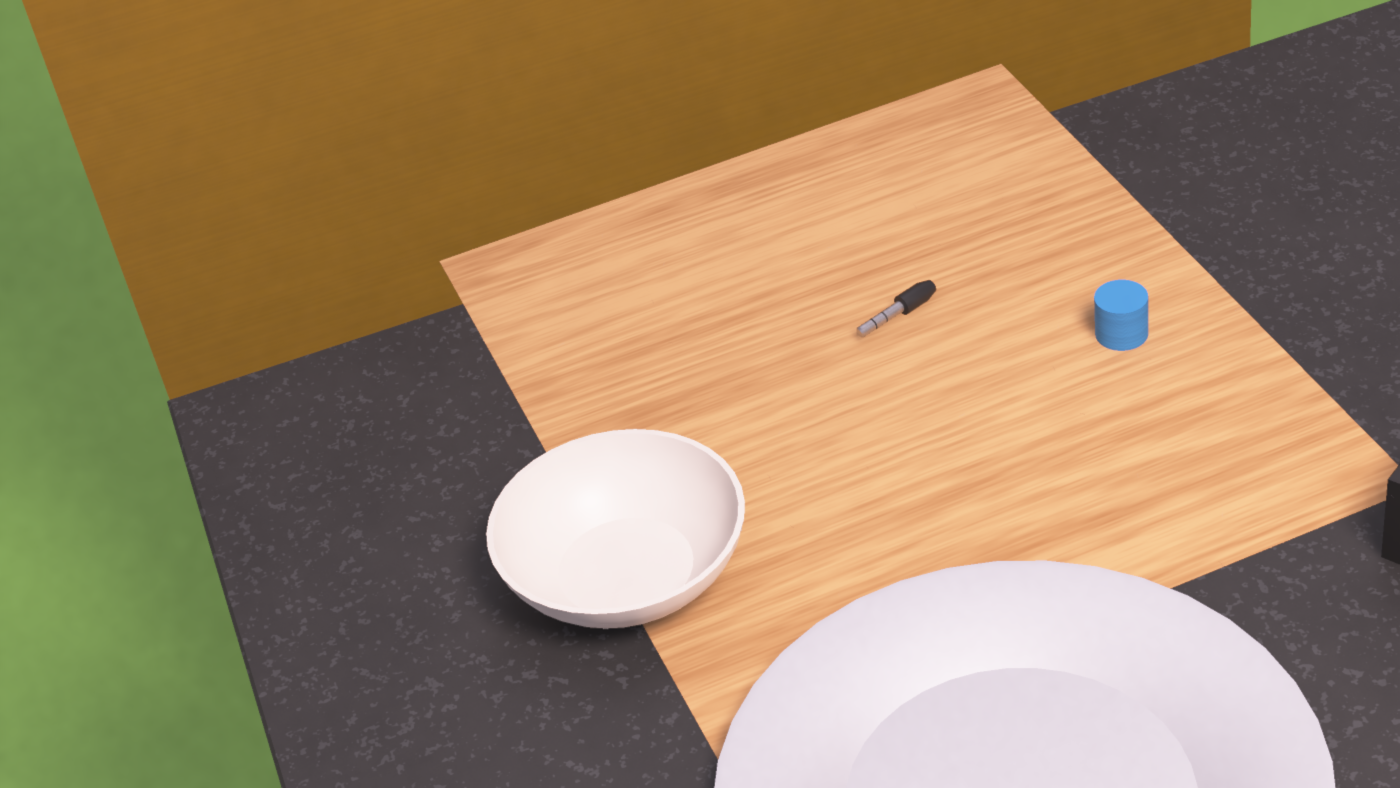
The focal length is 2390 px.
What depth does the camera see the cylinder near (1121, 315) at? -> Approximately 47.3 inches.
What depth does the camera see the bowl near (617, 527) at? -> Approximately 45.8 inches.
What depth does the camera see the plug near (900, 306) at? -> Approximately 49.4 inches.
What depth does the camera see the spot at (1315, 780) at? -> Approximately 38.7 inches.
